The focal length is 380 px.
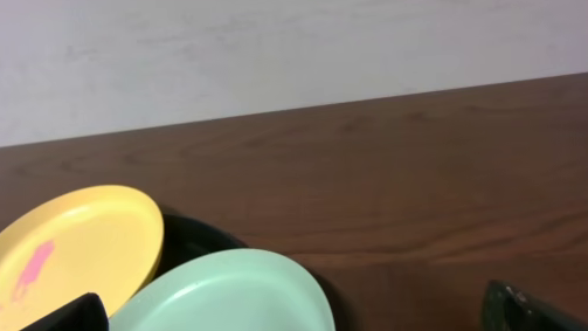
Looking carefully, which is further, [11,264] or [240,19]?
[240,19]

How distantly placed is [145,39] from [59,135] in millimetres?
262

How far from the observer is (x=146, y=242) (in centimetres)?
35.6

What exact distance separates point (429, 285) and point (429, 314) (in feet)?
0.083

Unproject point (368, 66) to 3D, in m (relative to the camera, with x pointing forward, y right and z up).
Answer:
(0.558, 0.108, 0.144)

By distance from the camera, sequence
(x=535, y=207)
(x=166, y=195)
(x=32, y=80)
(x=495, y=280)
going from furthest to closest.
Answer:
(x=32, y=80) → (x=166, y=195) → (x=535, y=207) → (x=495, y=280)

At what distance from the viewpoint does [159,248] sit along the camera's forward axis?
33.7cm

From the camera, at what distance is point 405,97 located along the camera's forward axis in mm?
576

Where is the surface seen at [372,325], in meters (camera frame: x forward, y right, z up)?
(0.264, 0.055, -0.113)

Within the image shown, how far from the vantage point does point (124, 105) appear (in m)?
0.624

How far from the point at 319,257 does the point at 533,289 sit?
0.522 feet

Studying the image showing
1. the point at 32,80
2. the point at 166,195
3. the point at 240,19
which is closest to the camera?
the point at 166,195

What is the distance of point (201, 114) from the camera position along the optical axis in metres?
0.620

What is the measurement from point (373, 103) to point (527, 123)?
0.205m

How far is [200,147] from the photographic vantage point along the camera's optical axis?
21.86 inches

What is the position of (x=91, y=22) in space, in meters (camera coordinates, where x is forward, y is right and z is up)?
(0.554, -0.298, 0.210)

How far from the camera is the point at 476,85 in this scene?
561 millimetres

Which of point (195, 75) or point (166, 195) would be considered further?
point (195, 75)

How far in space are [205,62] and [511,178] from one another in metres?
0.433

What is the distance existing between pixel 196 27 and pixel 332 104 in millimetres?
230

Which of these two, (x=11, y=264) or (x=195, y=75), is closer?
(x=11, y=264)

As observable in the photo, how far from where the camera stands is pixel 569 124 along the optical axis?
440 mm

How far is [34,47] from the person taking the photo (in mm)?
580
